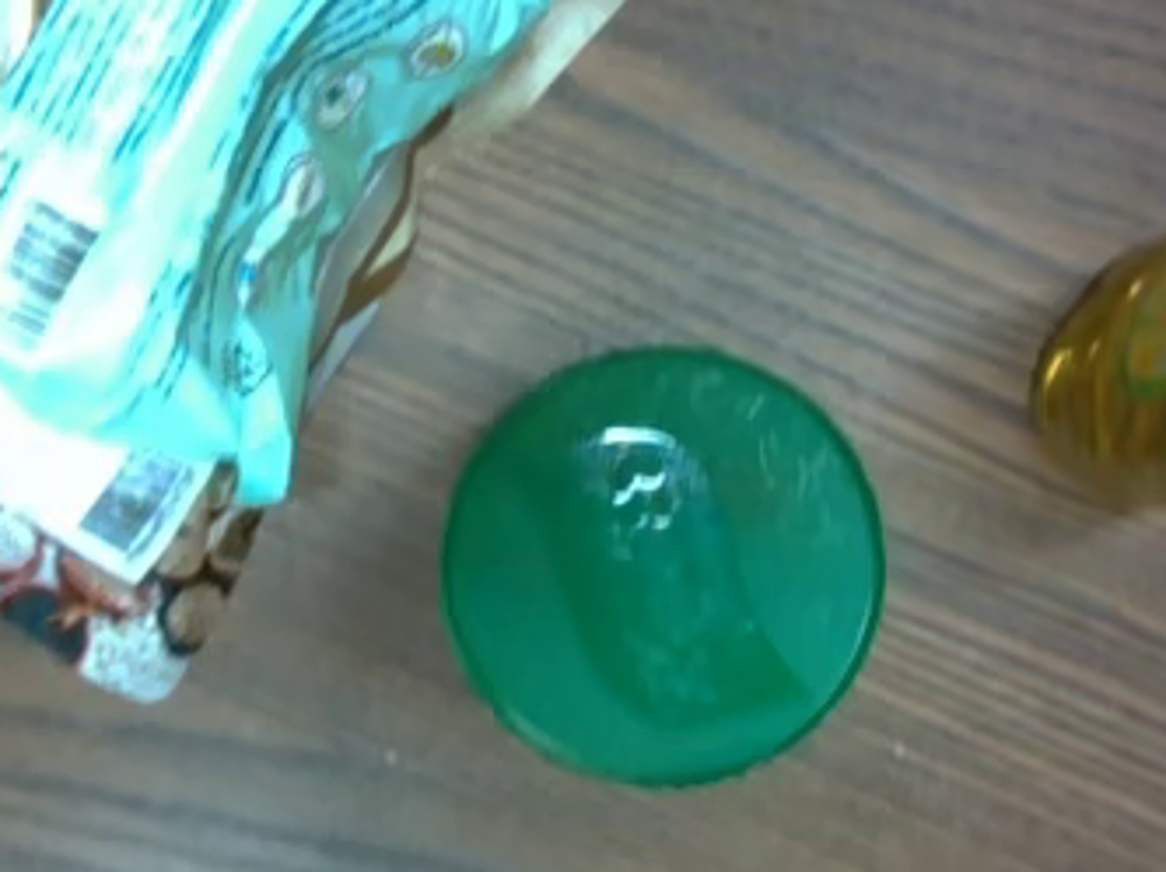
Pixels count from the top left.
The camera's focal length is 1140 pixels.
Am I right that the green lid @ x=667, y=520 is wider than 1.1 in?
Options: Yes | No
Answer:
Yes
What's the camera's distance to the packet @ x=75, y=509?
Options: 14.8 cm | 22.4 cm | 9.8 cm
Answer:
22.4 cm
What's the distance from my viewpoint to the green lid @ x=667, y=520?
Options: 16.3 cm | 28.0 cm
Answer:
16.3 cm
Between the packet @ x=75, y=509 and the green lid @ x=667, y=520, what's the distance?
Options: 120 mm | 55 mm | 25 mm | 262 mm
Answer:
120 mm
